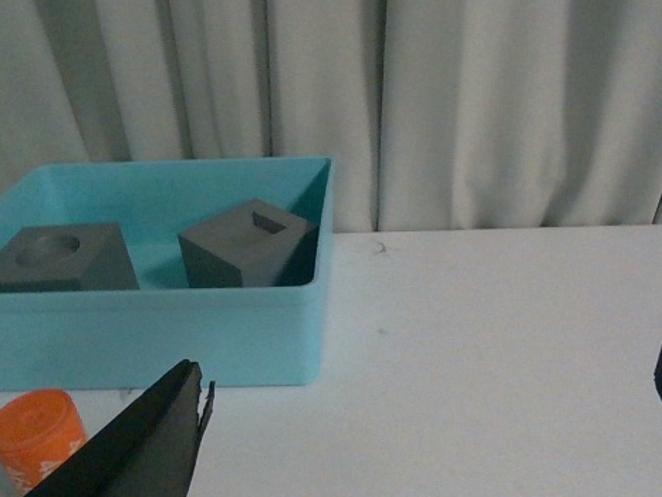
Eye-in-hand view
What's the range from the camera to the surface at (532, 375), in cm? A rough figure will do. 45 cm
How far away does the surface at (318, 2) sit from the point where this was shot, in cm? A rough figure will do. 51 cm
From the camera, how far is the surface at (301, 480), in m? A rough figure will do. 0.38 m
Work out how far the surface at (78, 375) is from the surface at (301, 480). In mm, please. 201 mm
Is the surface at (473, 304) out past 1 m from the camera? no
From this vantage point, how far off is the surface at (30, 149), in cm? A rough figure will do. 61 cm
